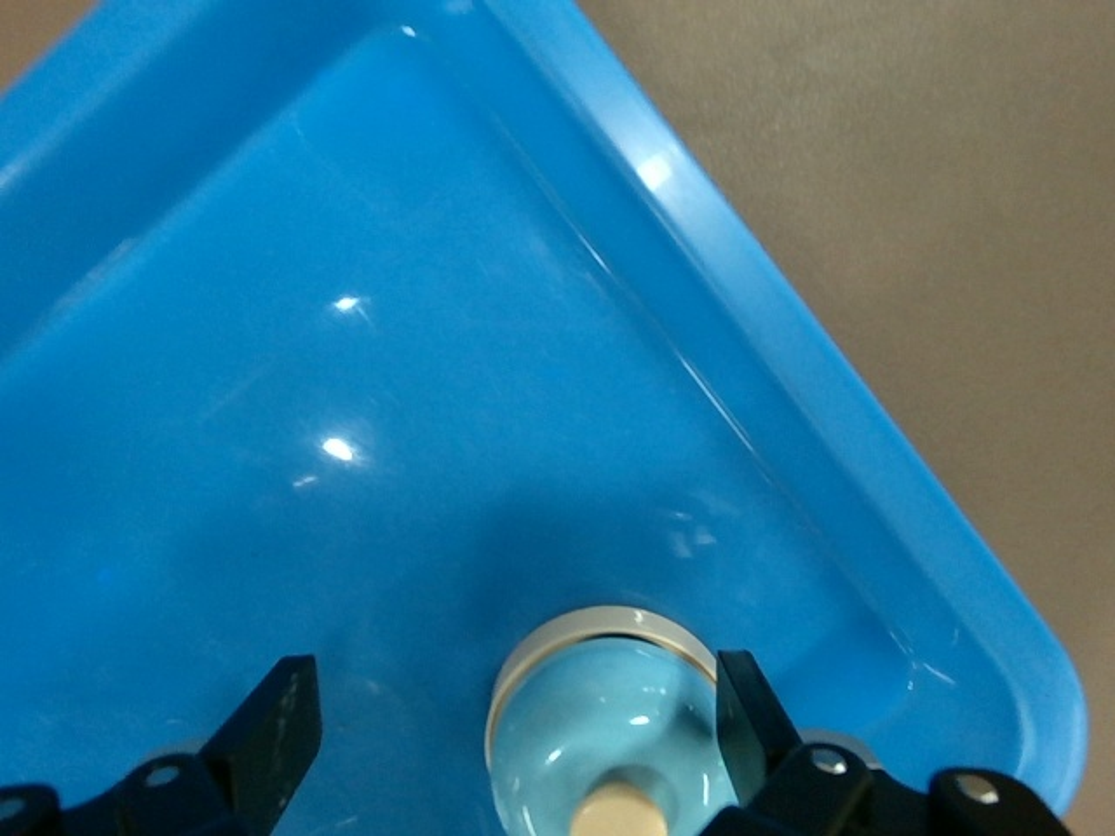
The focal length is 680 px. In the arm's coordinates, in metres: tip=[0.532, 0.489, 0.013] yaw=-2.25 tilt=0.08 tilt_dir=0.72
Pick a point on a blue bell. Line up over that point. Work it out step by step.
Blue bell: pixel (601, 730)
Where the gripper would land: (519, 658)
Error right in the picture: about 0.020 m
Error up in the picture: about -0.008 m
Picture right, in the arm's axes = (cos(yaw), sin(yaw)) = (cos(-2.25), sin(-2.25)) = (-0.628, -0.778)
Picture up, in the arm's axes = (-sin(yaw), cos(yaw)) = (0.778, -0.628)
Move = error right * picture right + error up * picture up = 0.020 * (-0.628, -0.778) + (-0.008) * (0.778, -0.628) = (-0.019, -0.011) m
Goal = tip + move = (0.532, 0.489) + (-0.019, -0.011) = (0.513, 0.478) m
Distance to move = sqrt((-0.019)^2 + (-0.011)^2) = 0.022 m
Lined up before the move (within 0.02 m)? 0.022 >= 0.02, so no
